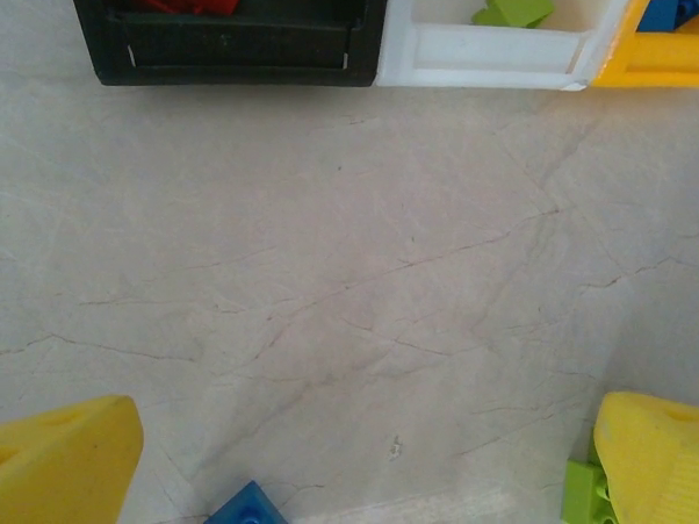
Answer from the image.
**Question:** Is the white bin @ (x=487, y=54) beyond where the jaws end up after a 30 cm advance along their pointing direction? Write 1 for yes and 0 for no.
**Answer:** 0

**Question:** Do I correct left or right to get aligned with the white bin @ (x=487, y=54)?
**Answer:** That's right.

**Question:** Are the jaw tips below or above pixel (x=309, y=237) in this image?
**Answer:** The jaw tips appear below pixel (x=309, y=237) in the image.

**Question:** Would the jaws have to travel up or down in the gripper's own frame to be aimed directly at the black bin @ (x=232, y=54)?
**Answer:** For pointing at the black bin @ (x=232, y=54), the required vertical shift in the end effector's frame is up.

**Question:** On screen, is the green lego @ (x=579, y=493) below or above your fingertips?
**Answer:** The green lego @ (x=579, y=493) appears below the fingertips in the 2D image.

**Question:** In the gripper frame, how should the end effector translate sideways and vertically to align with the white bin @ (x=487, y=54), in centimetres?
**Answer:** The gripper should go 6.0 cm right and 6.0 cm up.

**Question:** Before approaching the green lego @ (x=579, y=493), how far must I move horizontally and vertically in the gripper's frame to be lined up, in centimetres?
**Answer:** Shift 11.1 cm right and 14.4 cm down.

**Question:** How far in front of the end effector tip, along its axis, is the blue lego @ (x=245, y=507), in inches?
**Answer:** Still 2.1 in.

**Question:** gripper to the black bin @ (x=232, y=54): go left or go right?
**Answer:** Left for the black bin @ (x=232, y=54).

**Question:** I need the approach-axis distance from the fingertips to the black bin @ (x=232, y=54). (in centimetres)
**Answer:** About 14.4 cm along the axis.

